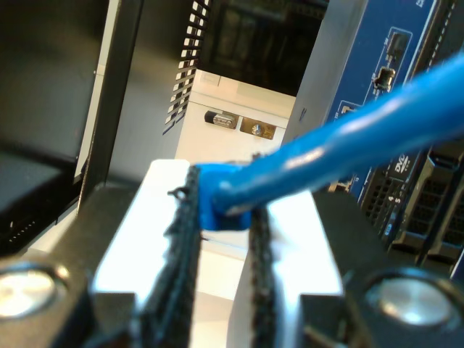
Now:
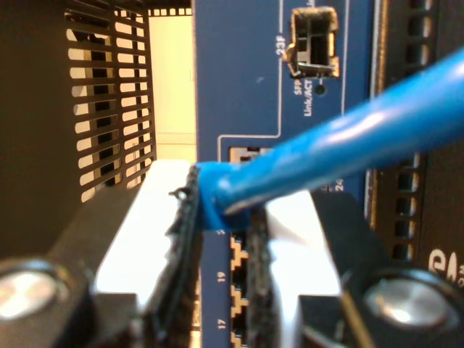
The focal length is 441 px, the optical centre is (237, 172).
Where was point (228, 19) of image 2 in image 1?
[359, 62]
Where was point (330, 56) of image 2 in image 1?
[388, 84]
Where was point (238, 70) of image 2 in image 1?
[356, 79]
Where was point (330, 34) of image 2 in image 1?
[390, 77]
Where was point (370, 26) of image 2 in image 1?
[403, 78]
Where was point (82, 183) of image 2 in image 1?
[170, 101]
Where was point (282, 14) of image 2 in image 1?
[377, 65]
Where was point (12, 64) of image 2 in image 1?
[177, 20]
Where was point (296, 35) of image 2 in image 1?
[379, 74]
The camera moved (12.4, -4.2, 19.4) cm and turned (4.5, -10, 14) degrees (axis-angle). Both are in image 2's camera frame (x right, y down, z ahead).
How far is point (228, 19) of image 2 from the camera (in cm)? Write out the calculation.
Match in image 1: (359, 62)
Lens distortion: small
With the camera's turn undone = (359, 62) rotated by (-4.5, 10, -14) degrees = (415, 56)
Parallax in x = 415 - 228 = 187 px
Pixels from centre = 415 - 237 = 178 px
Depth = (focal length · move right - pixels from centre · move ahead) / parallax = (441 · 12.4 - 178 · 19.4) / 187 = (5468.4 - 3453.2) / 187 = 2015.2 / 187 = 10.8 cm
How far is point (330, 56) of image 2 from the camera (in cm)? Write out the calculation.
Match in image 1: (388, 84)
Lens distortion: small
With the camera's turn undone = (388, 84) rotated by (-4.5, 10, -14) degrees = (452, 69)
Parallax in x = 452 - 330 = 122 px
Pixels from centre = 452 - 237 = 215 px
Depth = (focal length · move right - pixels from centre · move ahead) / parallax = (441 · 12.4 - 215 · 19.4) / 122 = (5468.4 - 4171) / 122 = 1297.4 / 122 = 10.6 cm
